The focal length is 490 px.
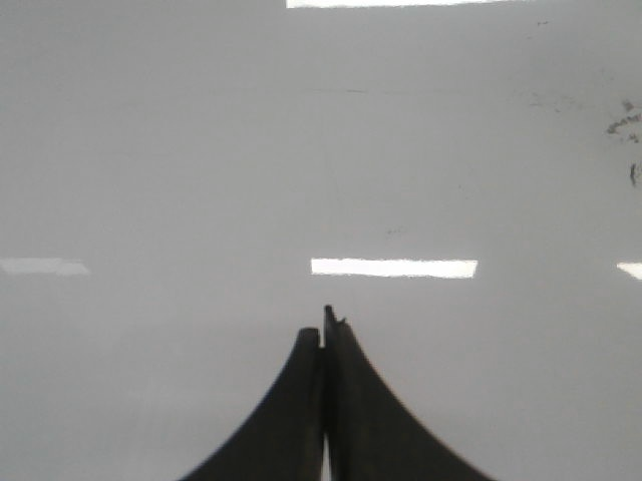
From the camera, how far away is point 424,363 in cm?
31.4

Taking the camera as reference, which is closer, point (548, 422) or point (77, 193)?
point (548, 422)

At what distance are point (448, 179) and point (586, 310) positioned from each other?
11.8 cm

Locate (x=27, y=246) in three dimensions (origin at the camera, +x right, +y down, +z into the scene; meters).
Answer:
(-0.198, 0.012, 0.340)

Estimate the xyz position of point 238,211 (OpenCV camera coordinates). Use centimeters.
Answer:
(-5.4, -1.2, 33.4)

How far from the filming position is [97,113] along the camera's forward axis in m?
0.352

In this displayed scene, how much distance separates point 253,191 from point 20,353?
18.7 centimetres

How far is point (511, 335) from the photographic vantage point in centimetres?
31.3

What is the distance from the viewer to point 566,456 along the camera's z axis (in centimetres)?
30.2

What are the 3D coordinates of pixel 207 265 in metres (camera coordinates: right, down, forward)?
(-0.074, 0.024, 0.331)

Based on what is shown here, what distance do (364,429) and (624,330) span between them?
0.302 meters

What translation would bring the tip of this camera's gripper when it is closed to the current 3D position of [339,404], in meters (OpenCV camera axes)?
(0.001, -0.003, -0.034)

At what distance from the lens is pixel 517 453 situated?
30.3 cm

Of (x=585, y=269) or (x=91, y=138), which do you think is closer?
(x=585, y=269)

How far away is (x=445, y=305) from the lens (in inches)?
12.51

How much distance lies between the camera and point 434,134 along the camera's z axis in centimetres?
33.5

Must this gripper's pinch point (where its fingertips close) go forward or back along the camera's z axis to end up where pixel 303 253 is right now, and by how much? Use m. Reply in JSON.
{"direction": "forward", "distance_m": 0.211}

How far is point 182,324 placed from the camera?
0.327 meters

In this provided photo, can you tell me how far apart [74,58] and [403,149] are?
0.244 metres

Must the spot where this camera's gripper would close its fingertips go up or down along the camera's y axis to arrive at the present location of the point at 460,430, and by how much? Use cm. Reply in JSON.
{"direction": "down", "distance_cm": 9.2}

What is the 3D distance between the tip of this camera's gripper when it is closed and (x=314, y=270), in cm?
21.0

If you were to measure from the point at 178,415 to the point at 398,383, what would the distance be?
14.3 centimetres

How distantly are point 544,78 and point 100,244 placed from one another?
32.0 centimetres

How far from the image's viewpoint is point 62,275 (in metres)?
0.336
